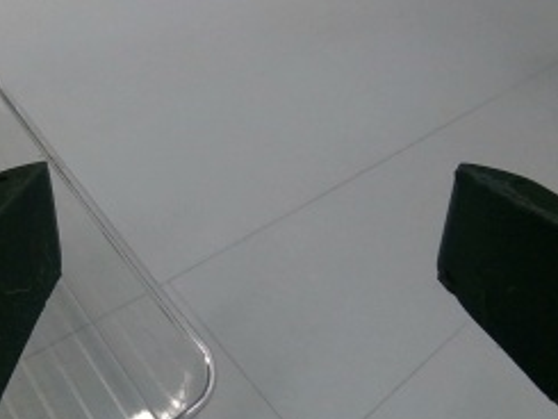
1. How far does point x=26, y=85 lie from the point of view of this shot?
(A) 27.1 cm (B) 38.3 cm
(A)
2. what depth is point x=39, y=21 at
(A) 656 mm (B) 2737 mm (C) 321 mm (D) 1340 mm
(C)
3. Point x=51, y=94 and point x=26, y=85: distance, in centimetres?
1.7 cm
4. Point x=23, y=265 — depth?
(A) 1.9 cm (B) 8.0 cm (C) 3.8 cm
(B)
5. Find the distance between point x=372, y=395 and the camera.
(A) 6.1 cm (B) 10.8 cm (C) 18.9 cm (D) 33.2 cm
(C)
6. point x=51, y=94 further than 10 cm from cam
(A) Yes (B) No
(A)
